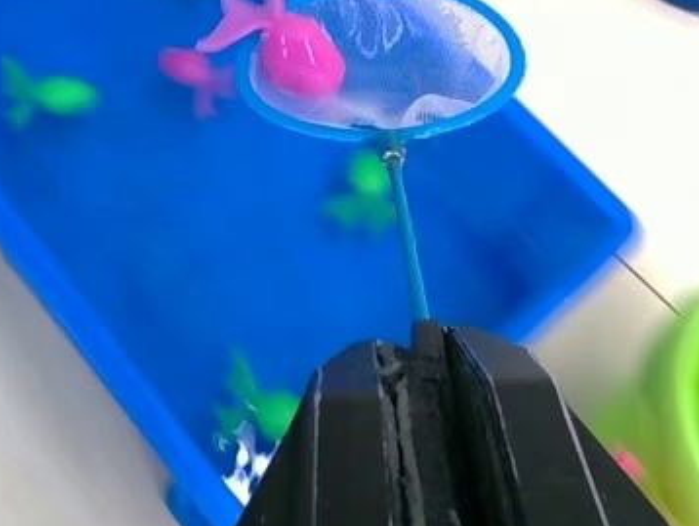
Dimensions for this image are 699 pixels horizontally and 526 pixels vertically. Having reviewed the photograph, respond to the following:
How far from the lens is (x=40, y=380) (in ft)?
0.948

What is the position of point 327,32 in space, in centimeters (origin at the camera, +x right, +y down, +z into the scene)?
(-0.6, -6.2, 21.0)

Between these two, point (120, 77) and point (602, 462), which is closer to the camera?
point (602, 462)

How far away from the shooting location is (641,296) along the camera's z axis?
0.343 m

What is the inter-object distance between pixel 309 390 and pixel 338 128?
13.5 centimetres

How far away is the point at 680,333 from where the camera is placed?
10.25 inches

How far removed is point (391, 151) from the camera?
208 mm

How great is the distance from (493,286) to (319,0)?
15.5 centimetres

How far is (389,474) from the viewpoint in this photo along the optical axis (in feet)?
0.211

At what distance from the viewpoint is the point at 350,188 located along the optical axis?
338 mm

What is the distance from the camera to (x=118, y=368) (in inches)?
9.52

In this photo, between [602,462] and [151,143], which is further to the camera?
[151,143]

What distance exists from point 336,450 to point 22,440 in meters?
0.249

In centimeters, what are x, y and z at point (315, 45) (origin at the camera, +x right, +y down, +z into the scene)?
(-0.9, -5.8, 20.9)

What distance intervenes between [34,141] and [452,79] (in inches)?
7.60

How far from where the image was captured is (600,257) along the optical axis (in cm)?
27.6

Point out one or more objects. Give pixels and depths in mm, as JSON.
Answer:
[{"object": "pink fish", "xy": [276, 38], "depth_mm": 213}]
